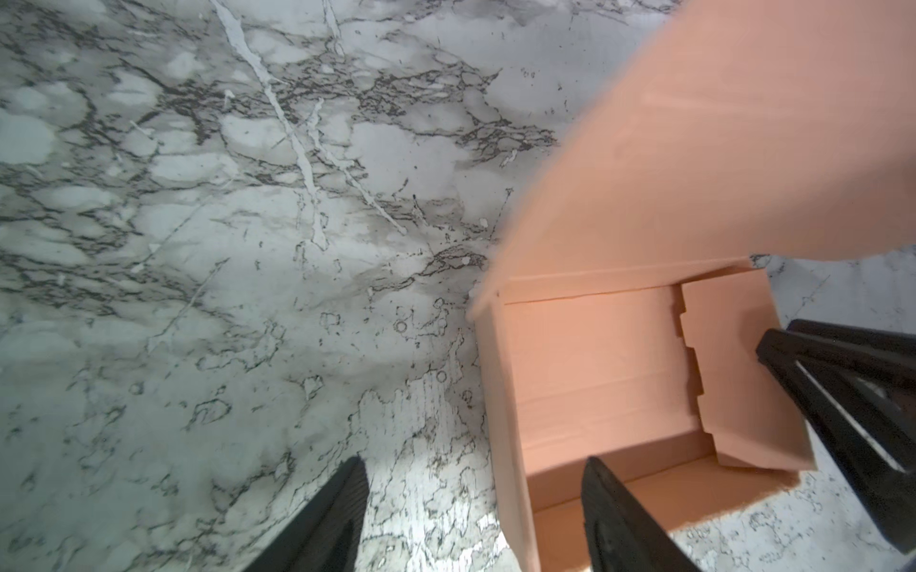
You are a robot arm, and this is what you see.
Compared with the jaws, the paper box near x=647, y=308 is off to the right.
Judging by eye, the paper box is 191 mm from the camera.
